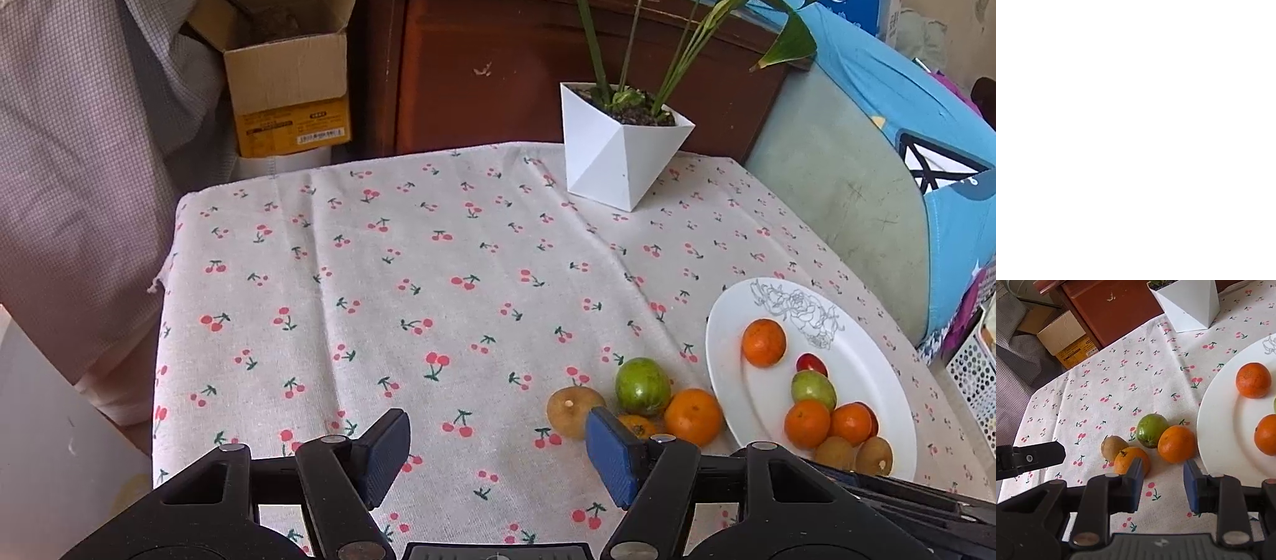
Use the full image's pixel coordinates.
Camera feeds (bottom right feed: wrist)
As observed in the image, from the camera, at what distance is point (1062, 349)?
575 mm

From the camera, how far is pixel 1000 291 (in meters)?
0.545

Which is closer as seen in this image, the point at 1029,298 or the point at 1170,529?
the point at 1170,529

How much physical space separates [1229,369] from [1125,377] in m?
0.163

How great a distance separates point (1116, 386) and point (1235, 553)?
314mm

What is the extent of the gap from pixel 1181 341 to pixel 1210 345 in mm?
56

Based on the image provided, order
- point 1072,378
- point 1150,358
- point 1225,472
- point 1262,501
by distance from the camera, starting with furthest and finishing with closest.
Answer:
point 1072,378, point 1150,358, point 1225,472, point 1262,501

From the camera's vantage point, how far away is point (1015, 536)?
2.23 inches

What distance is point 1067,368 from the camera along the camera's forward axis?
2.076 ft

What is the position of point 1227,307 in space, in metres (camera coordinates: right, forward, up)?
(0.142, 0.354, 0.177)

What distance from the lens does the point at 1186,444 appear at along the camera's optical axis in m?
0.201

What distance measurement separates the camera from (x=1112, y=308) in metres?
0.404

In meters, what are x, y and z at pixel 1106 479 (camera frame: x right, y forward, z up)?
(-0.012, 0.095, -0.023)

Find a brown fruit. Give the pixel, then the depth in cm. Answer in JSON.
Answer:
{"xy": [1110, 446], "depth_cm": 24.0}

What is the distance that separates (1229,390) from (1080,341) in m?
0.456

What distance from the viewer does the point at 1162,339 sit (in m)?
0.379

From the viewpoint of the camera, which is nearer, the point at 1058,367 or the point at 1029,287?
the point at 1058,367

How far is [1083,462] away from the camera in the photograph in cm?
27.9
